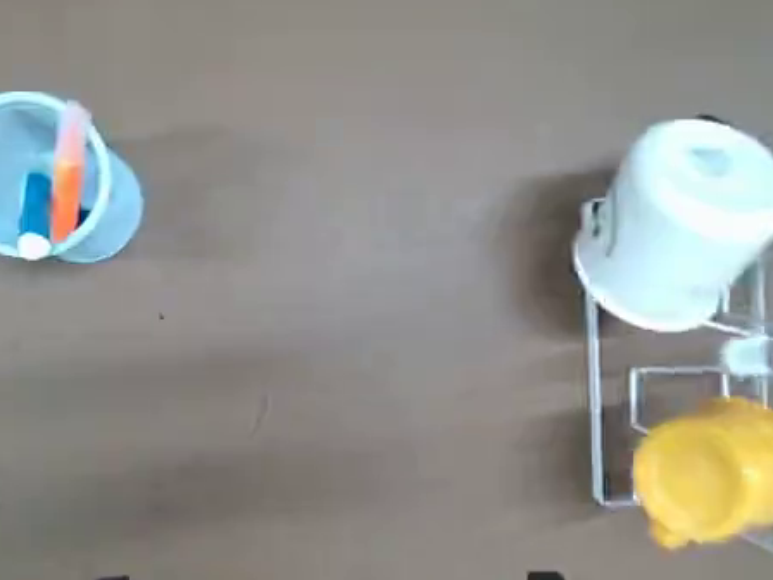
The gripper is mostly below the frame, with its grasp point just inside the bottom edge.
side shift to align with the blue cup located at <0, 140>: Left 21 centimeters.
fingertip distance (the yellow IKEA cup located at <722, 470>): 27 centimeters.
the blue cup located at <0, 140> forward offset from the fingertips along the tool axis: 25 centimeters.
Cam-frame gripper up/down to face the blue cup located at <0, 140>: Up.
